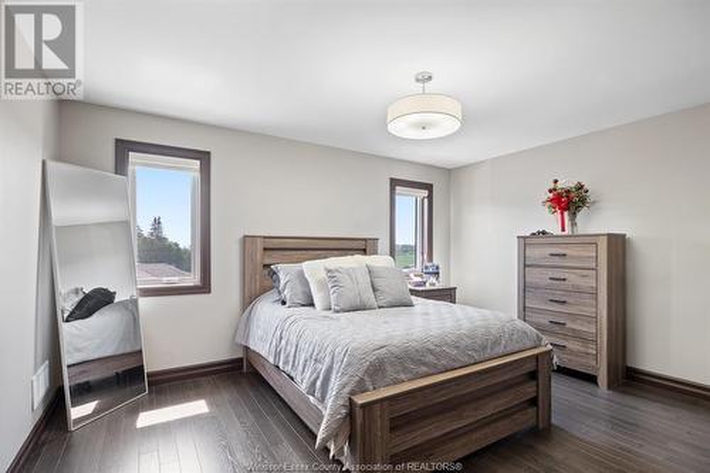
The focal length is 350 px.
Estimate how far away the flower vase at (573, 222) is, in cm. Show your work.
Opposite edges: (570, 211), (573, 234)
True size ≈ 23.6 cm
Apparent size = √((573 − 570)² + (234 − 211)²) = 23 px
Distance = focal length × true size ÷ apparent size = 350 × 23.6 ÷ 23 = 359.1 cm
